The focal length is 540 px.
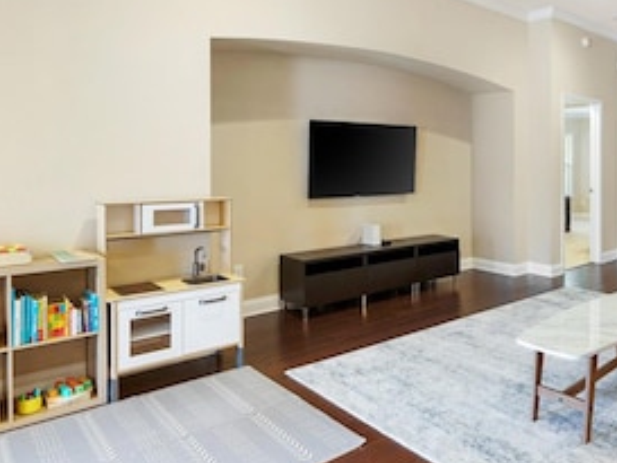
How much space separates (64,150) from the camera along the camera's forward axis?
3604 millimetres

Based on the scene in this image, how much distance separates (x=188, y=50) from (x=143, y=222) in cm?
115

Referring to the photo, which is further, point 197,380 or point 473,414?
point 197,380

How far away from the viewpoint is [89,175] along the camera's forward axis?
368 centimetres

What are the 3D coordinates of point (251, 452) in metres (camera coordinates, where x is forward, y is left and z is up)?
(2.84, 0.20, -1.02)

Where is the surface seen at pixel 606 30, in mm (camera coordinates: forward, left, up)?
(5845, -3728, 2541)

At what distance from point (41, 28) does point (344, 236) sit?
3.06 metres

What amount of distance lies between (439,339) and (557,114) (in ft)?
10.5

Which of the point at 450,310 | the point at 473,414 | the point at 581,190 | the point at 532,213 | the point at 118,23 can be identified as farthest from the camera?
the point at 581,190

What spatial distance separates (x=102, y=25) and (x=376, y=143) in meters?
2.73

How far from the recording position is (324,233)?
548cm

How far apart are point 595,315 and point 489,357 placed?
858mm

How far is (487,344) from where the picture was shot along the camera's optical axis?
386 centimetres

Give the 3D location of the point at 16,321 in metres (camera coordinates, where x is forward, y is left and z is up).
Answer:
(3.40, 1.39, -0.42)

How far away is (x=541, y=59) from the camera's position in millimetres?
5522

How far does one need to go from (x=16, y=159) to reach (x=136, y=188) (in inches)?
23.8

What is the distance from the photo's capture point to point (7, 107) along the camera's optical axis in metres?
3.46

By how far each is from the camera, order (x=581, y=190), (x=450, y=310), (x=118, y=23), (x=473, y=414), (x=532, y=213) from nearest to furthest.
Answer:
(x=473, y=414) → (x=118, y=23) → (x=450, y=310) → (x=532, y=213) → (x=581, y=190)

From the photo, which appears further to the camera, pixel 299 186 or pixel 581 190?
pixel 581 190

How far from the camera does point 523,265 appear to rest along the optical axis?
19.6 ft

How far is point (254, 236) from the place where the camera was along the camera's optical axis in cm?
511

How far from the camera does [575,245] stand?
7.83 metres
